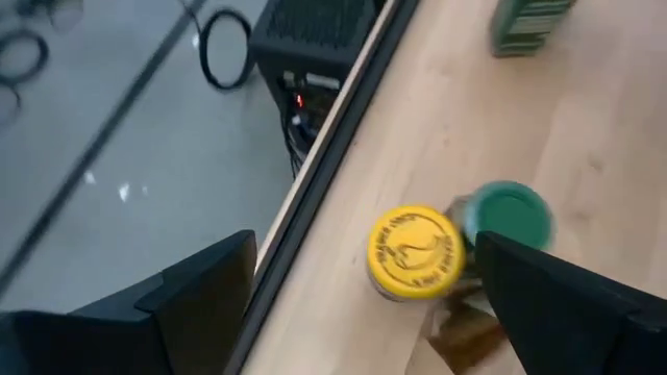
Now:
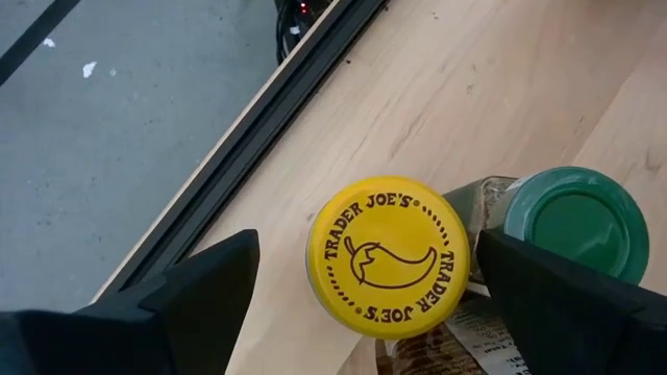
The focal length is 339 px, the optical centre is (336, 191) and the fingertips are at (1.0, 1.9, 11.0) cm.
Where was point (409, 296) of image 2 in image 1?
[434, 267]
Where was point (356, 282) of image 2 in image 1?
[402, 270]
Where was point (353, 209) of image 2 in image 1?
[386, 231]
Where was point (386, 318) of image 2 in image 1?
[426, 283]
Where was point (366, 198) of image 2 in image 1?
[391, 223]
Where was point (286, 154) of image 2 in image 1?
[326, 219]
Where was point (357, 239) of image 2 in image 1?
[394, 246]
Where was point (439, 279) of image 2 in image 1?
[447, 252]
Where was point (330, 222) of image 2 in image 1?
[376, 241]
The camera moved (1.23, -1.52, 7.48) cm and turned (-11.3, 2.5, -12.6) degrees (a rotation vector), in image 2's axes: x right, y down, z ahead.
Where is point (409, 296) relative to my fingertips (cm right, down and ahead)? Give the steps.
Match in image 1: (434, 267)
Lens distortion: small
With the camera's turn undone = (434, 267) rotated by (11.3, -2.5, 12.6) degrees = (405, 216)
Parallax in y = 216 - 296 = -80 px
Pixels from centre = 216 - 191 = 25 px
Depth = (focal length * move down - pixels from centre * move ahead) / parallax = (339 * (-1.52) - 25 * 7.48) / (-80) = (-515.28 - 187) / (-80) = -702.28 / (-80) = 8.8 cm
Right of the camera = (x - centre x) * depth / focal length = (409 - 336) * 8.8 / 339 = 1.9 cm
Down from the camera = (y - centre y) * depth / focal length = (296 - 191) * 8.8 / 339 = 2.7 cm
From the fingertips = (right, down, depth) - fingertips = (1.9, 2.7, 8.8) - (1.0, 1.9, 11.0) = (0.9, 0.8, -2.2) cm
Between the fingers? yes
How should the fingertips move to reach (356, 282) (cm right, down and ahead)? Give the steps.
Match in image 1: (402, 270)
Lens distortion: small
With the camera's turn undone = (402, 270) rotated by (11.3, -2.5, 12.6) degrees = (374, 212)
Parallax in y = 212 - 282 = -70 px
Pixels from centre = 212 - 191 = 21 px
Depth = (focal length * move down - pixels from centre * move ahead) / parallax = (339 * (-1.52) - 21 * 7.48) / (-70) = (-515.28 - 157.08) / (-70) = -672.36 / (-70) = 9.6 cm
Right of the camera = (x - centre x) * depth / focal length = (356 - 336) * 9.6 / 339 = 0.6 cm
Down from the camera = (y - centre y) * depth / focal length = (282 - 191) * 9.6 / 339 = 2.6 cm
From the fingertips = (right, down, depth) - fingertips = (0.6, 2.6, 9.6) - (1.0, 1.9, 11.0) = (-0.4, 0.7, -1.4) cm
Between the fingers? yes
